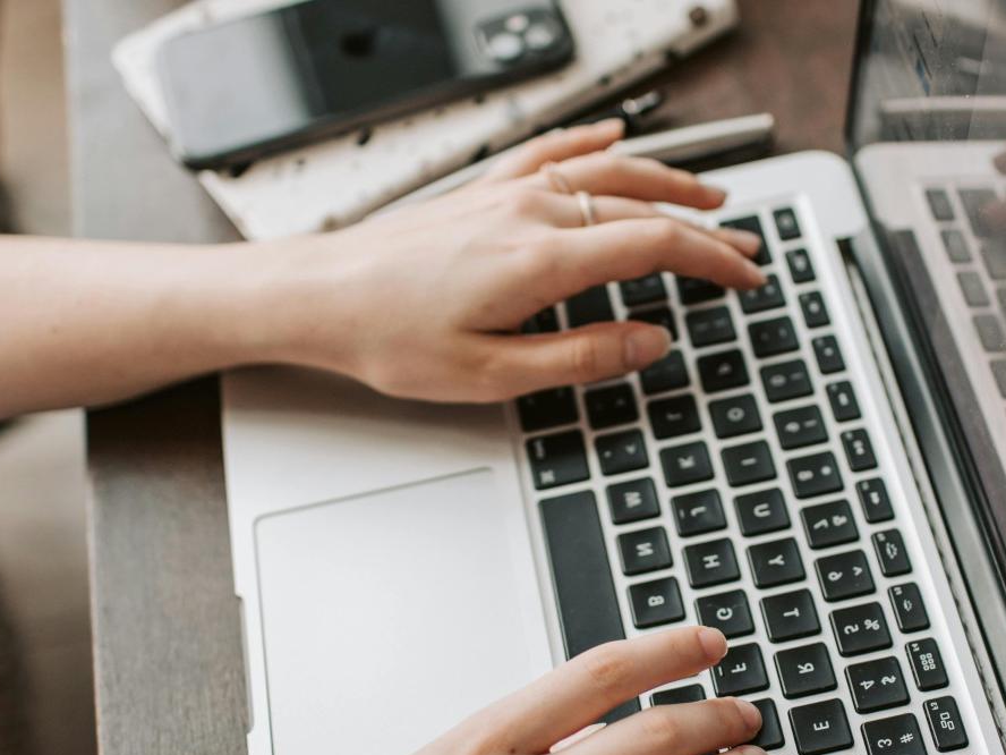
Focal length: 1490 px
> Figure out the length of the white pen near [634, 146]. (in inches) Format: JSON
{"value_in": 6}
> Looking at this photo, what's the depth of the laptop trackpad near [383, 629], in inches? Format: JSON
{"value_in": 20}
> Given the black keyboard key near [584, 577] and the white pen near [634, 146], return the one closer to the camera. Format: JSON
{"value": "black keyboard key"}
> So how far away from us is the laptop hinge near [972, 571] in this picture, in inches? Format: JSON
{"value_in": 20}
